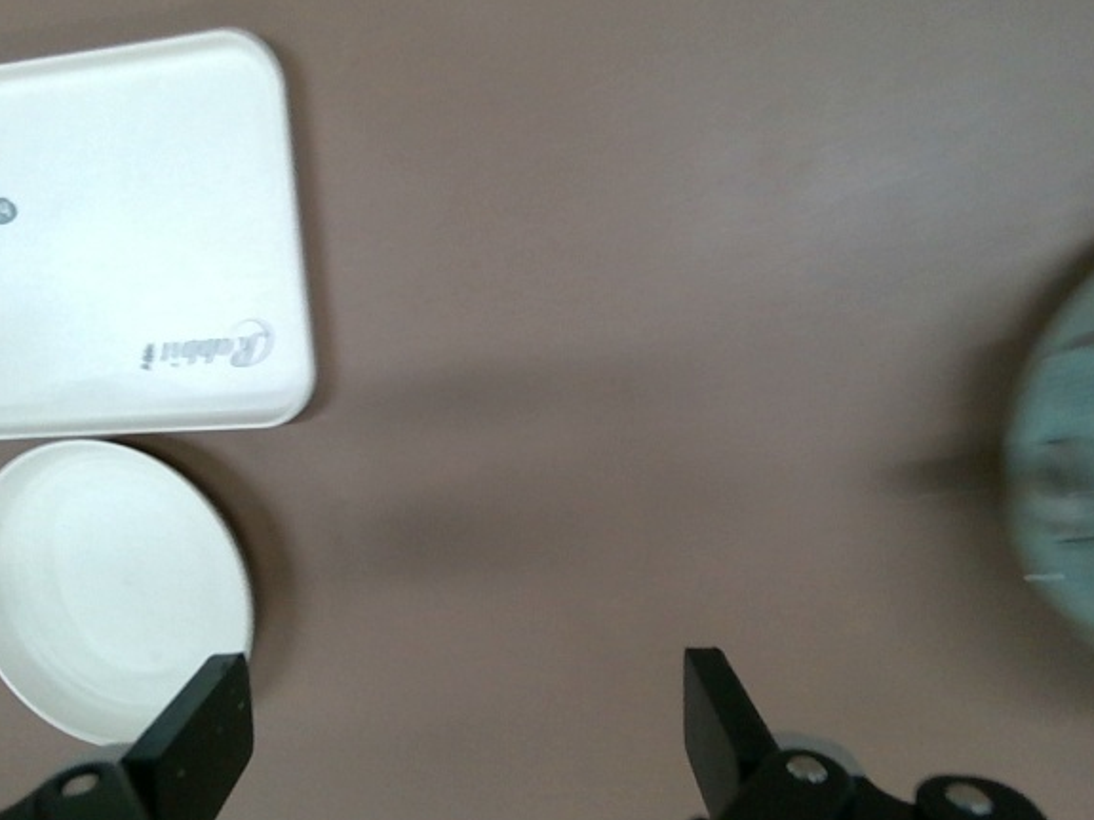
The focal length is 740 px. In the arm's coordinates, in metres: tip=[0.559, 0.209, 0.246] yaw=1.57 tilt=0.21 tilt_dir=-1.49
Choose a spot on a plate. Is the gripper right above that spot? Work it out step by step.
Plate: at (103, 594)
Where the gripper would land: (584, 445)
Gap right in the picture ≈ -0.312 m
Gap up in the picture ≈ -0.109 m
Picture right, in the arm's axes = (cos(yaw), sin(yaw)) = (cos(1.57), sin(1.57)) = (0.001, 1.000)
Picture up, in the arm's axes = (-sin(yaw), cos(yaw)) = (-1.000, 0.001)
Move = gap right × picture right + gap up × picture up = -0.312 × (0.001, 1.000) + (-0.109) × (-1.000, 0.001) = (0.109, -0.312) m
Target = tip + move = (0.559, 0.209) + (0.109, -0.312) = (0.668, -0.103) m
Distance to move = √(0.109² + (-0.312)²) = 0.330 m
Lined up (within 0.02 m)? 0.330 ≥ 0.02, so no
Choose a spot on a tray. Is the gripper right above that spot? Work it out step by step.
Tray: at (92, 240)
Where the gripper would land: (584, 445)
Gap right in the picture ≈ -0.290 m
Gap up in the picture ≈ 0.116 m
Picture right, in the arm's axes = (cos(yaw), sin(yaw)) = (cos(1.57), sin(1.57)) = (0.001, 1.000)
Picture up, in the arm's axes = (-sin(yaw), cos(yaw)) = (-1.000, 0.001)
Move = gap right × picture right + gap up × picture up = -0.290 × (0.001, 1.000) + 0.116 × (-1.000, 0.001) = (-0.116, -0.290) m
Target = tip + move = (0.559, 0.209) + (-0.116, -0.290) = (0.443, -0.081) m
Distance to move = √((-0.116)² + (-0.290)²) = 0.312 m
Lined up (within 0.02 m)? 0.312 ≥ 0.02, so no
